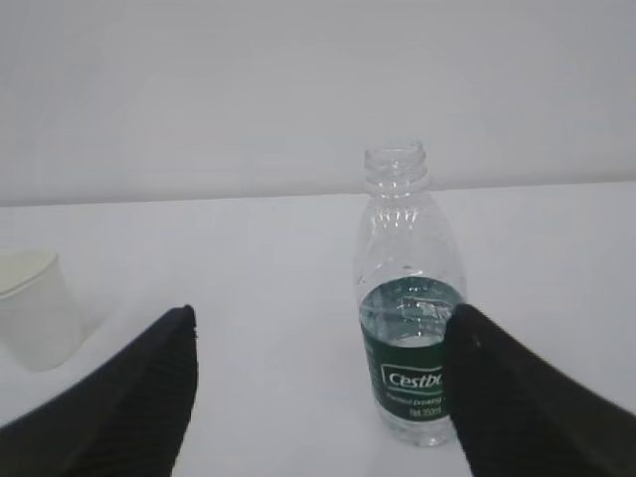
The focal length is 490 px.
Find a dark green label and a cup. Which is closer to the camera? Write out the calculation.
Dark green label: pixel (404, 373), depth ~ 25.9 cm
Cup: pixel (41, 320), depth ~ 38.2 cm
Comparison: 25.9 < 38.2
Closer to the camera: dark green label
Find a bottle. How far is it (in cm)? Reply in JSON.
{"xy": [409, 272], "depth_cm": 24.0}
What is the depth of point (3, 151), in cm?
71.6
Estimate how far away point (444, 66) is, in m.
0.504
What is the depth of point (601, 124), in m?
0.498
